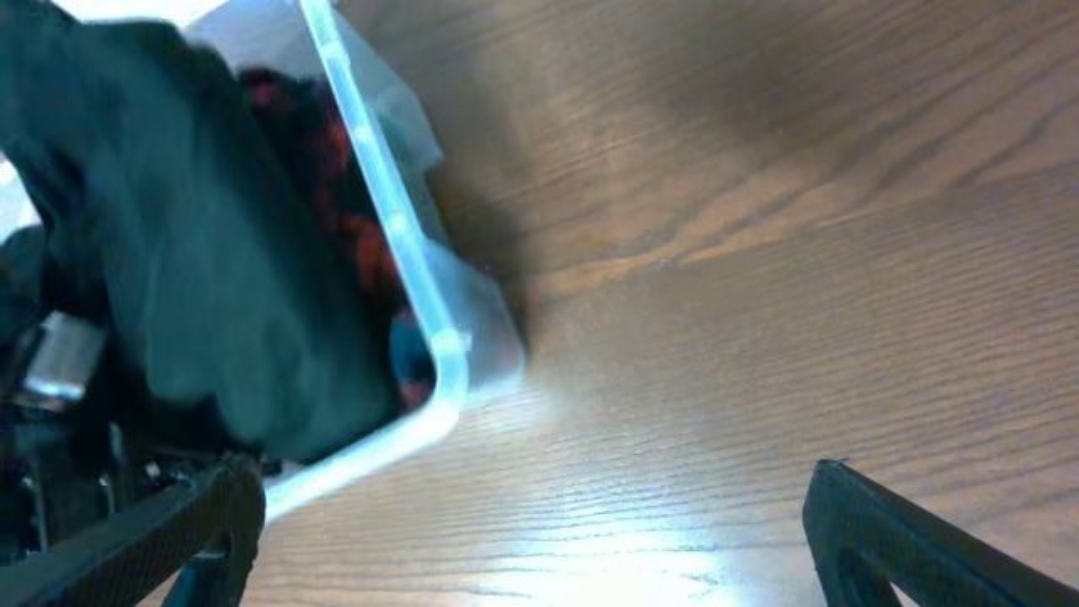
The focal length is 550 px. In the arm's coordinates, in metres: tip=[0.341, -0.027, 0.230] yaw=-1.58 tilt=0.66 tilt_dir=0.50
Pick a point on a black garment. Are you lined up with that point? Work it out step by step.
Black garment: pixel (103, 142)
Spot straight below the gripper: (681, 414)
Gap right in the image ≈ -0.250 m
Gap up in the image ≈ 0.131 m
Image right, in the arm's axes = (cos(yaw), sin(yaw)) = (cos(-1.58), sin(-1.58)) = (-0.009, -1.000)
Image up, in the arm's axes = (-sin(yaw), cos(yaw)) = (1.000, -0.009)
Move = gap right × image right + gap up × image up = -0.250 × (-0.009, -1.000) + 0.131 × (1.000, -0.009) = (0.133, 0.249) m
Goal = tip + move = (0.341, -0.027) + (0.133, 0.249) = (0.474, 0.222) m
Length of the move = √(0.133² + 0.249²) = 0.282 m
Lined up (within 0.02 m)? 0.282 ≥ 0.02, so no
